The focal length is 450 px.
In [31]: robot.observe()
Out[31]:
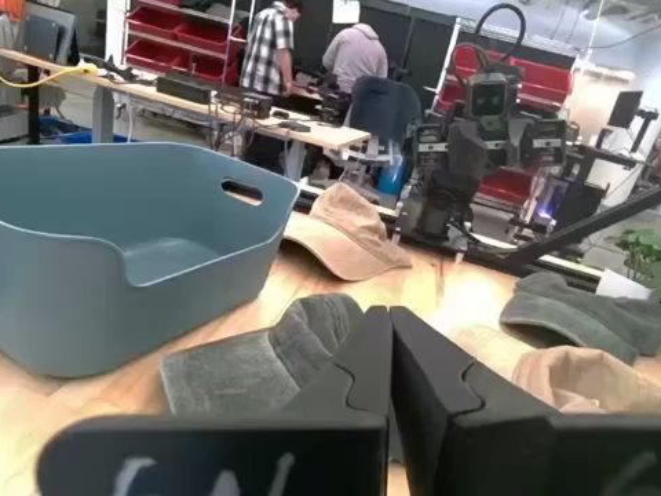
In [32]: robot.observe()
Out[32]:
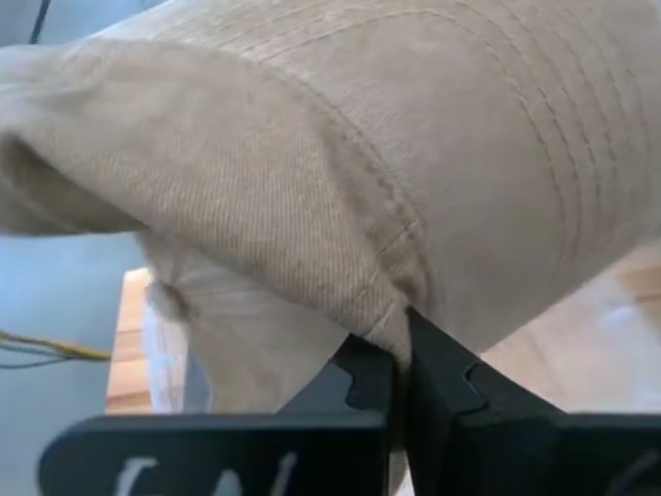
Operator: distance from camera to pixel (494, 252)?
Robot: 12 centimeters
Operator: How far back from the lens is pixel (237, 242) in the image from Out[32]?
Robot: 8 centimeters
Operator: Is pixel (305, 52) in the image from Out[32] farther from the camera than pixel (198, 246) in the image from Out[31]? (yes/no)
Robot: no
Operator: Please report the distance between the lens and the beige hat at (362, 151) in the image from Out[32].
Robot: 9 centimeters
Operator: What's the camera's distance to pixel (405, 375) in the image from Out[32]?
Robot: 8 centimeters
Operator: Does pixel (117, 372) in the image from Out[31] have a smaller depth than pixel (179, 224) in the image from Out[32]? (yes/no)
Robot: no
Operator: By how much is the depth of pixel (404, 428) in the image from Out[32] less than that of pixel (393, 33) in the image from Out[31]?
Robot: 321 centimeters
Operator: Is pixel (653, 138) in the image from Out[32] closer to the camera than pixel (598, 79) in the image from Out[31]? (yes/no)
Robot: yes
